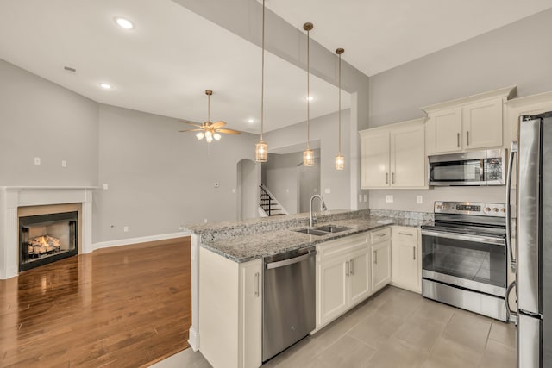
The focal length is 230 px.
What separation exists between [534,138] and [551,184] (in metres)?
0.24

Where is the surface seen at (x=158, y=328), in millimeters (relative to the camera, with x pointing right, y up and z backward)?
(-1174, -1445, -2324)

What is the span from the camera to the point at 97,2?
7.53ft

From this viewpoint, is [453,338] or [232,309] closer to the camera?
[232,309]

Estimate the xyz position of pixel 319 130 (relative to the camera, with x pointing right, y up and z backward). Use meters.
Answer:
(1.14, 1.40, -6.08)

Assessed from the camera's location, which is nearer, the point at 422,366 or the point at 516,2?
the point at 422,366

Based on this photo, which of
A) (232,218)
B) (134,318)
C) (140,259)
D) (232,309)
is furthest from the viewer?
(232,218)

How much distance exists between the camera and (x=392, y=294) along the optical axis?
9.98 feet

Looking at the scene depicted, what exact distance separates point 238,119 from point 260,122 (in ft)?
1.97

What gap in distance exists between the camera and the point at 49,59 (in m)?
3.44

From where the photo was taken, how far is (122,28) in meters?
2.67

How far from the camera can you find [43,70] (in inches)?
149

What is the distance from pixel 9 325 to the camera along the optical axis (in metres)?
2.35

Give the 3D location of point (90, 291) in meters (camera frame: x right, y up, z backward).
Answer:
(-2.47, -1.43, -3.10)

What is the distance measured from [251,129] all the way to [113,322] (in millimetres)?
6022

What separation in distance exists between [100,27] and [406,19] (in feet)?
11.7

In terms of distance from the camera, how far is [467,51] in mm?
3178

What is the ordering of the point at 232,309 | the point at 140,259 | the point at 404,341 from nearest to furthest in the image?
the point at 232,309 → the point at 404,341 → the point at 140,259

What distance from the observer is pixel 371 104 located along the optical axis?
4.18 metres

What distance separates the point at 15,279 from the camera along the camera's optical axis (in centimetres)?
353

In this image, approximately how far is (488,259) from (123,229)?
6.52 m

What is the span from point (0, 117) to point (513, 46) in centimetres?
721

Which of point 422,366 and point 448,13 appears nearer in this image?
point 422,366
